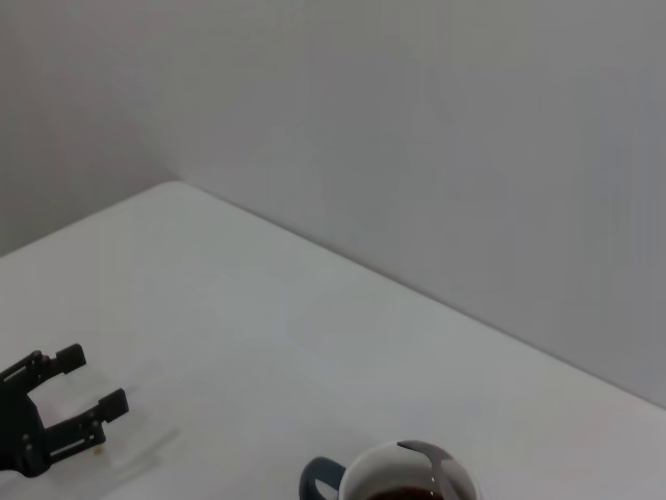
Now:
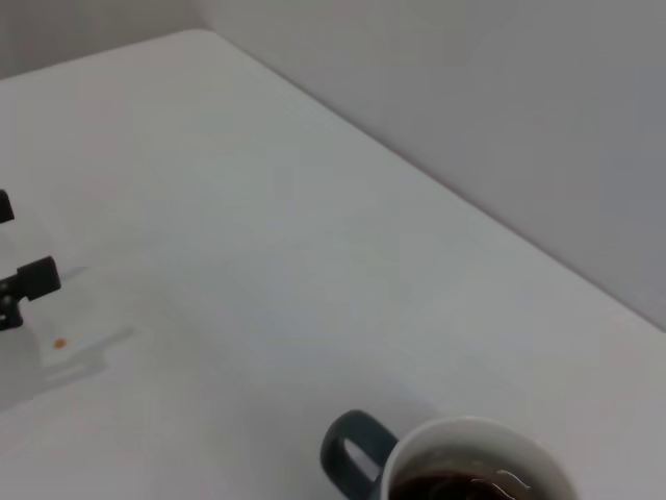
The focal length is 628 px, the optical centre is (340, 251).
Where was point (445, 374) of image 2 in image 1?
[394, 426]
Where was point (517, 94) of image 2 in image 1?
[413, 206]
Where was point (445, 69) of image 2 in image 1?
[360, 193]
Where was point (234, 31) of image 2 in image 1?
[198, 180]
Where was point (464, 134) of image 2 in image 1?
[385, 238]
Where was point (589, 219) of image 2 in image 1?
[485, 288]
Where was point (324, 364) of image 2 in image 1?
[300, 434]
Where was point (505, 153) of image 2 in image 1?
[416, 248]
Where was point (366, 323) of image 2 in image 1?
[330, 397]
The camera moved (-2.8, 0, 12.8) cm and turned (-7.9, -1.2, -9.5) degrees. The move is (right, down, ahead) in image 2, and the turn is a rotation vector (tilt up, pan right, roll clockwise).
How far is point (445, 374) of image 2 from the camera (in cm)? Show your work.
Same point in image 1: (394, 426)
Lens distortion: small
Corrected for the turn = (394, 426) rotated by (7.9, 1.2, 9.5) degrees = (384, 343)
Shift in x = 384 - 445 = -61 px
Pixels from centre = 384 - 340 = 44 px
Depth = (focal length · move right - pixels from centre · move ahead) / shift = (628 · (-2.8) - 44 · 12.8) / (-61) = (-1758.4 - 563.2) / (-61) = -2321.6 / (-61) = 38.1 cm
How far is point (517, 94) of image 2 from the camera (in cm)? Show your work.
Same point in image 1: (413, 206)
Lens distortion: small
Corrected for the turn = (413, 206) rotated by (7.9, 1.2, 9.5) degrees = (442, 132)
Shift in x = 442 - 517 = -75 px
Pixels from centre = 442 - 340 = 102 px
Depth = (focal length · move right - pixels from centre · move ahead) / shift = (628 · (-2.8) - 102 · 12.8) / (-75) = (-1758.4 - 1305.6) / (-75) = -3064 / (-75) = 40.9 cm
